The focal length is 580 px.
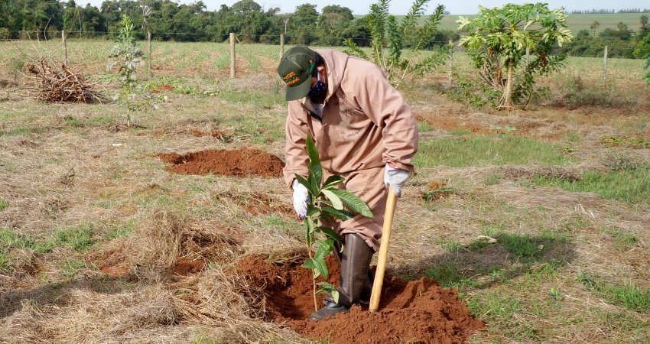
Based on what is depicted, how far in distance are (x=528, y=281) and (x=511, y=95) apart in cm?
1019

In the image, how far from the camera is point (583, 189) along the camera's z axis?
6316mm

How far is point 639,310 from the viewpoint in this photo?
352 cm

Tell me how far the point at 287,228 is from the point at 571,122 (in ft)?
27.8

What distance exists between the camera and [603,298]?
3.68m

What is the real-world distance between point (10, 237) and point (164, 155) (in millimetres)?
3232

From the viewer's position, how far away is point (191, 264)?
4.14 meters

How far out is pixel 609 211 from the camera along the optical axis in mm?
5500

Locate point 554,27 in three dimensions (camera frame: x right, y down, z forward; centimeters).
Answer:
(489, -306, 1223)

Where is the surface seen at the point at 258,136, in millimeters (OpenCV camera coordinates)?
(-1055, -567, 9180)

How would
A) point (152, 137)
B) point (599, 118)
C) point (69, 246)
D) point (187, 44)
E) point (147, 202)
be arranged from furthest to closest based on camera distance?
point (187, 44) > point (599, 118) > point (152, 137) > point (147, 202) > point (69, 246)

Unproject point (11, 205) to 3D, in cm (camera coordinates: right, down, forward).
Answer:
(-288, 31, 530)

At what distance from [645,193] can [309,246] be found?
4448mm

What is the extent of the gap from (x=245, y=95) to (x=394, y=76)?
12.4ft

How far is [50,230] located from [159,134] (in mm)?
4683

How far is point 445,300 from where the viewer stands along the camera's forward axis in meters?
3.49

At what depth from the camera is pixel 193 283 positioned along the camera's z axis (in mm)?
3738

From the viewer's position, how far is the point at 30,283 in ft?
12.4

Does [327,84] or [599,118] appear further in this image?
[599,118]

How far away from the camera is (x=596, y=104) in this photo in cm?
1434

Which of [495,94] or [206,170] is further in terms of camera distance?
[495,94]

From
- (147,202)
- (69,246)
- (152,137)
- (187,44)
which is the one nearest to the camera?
(69,246)

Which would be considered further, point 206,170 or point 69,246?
point 206,170
